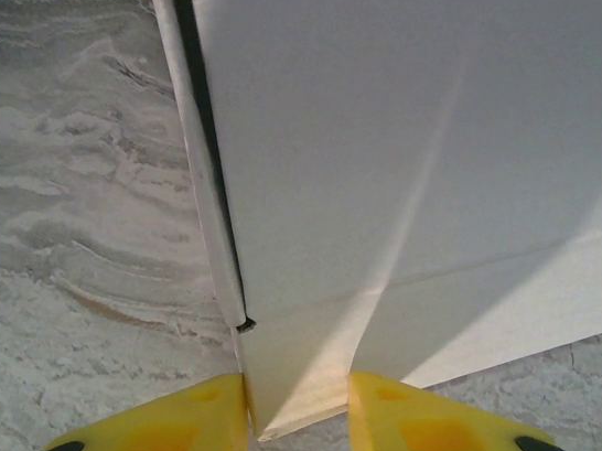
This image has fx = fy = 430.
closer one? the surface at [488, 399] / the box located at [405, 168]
The box located at [405, 168].
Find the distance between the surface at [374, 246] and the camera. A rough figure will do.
~0.09 m.
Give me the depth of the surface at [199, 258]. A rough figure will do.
~0.11 m.
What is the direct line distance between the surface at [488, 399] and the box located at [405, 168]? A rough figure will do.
~0.08 m.
